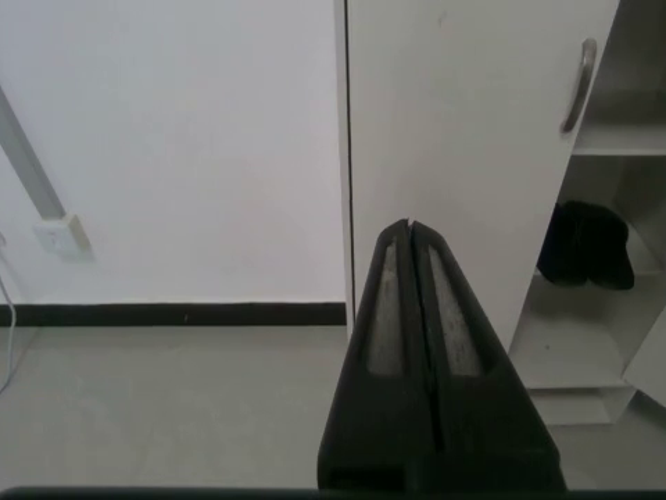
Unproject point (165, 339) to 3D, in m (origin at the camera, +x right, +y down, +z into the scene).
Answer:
(-0.356, 0.192, 1.006)

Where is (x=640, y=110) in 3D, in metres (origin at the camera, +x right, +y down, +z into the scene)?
(0.428, -0.195, 0.599)

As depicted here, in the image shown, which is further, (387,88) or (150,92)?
(150,92)

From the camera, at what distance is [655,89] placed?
2.162ft

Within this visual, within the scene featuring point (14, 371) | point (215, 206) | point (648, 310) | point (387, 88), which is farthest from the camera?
point (14, 371)

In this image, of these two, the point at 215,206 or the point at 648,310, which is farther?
the point at 215,206

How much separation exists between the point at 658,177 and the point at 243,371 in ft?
2.676

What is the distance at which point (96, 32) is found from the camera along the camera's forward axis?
66.6cm

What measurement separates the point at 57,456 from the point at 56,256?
0.365 m

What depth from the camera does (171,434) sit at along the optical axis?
0.846 m

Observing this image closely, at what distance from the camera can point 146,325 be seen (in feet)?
3.377

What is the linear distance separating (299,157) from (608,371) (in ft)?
2.093

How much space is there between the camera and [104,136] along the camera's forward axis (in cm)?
76.5

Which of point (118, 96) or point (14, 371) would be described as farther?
point (14, 371)

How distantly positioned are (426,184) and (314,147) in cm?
32.0

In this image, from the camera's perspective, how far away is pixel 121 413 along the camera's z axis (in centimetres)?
88.5

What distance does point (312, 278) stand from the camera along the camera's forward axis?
0.939 metres

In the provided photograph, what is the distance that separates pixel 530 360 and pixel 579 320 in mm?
145

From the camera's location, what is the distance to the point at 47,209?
33.20 inches

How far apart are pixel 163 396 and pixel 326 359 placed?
32.3 centimetres

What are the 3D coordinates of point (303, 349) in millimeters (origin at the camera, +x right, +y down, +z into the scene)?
(-61, 210, 968)

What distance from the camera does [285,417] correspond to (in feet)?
2.810

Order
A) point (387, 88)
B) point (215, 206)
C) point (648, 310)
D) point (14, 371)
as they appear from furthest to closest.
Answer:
point (14, 371)
point (215, 206)
point (648, 310)
point (387, 88)
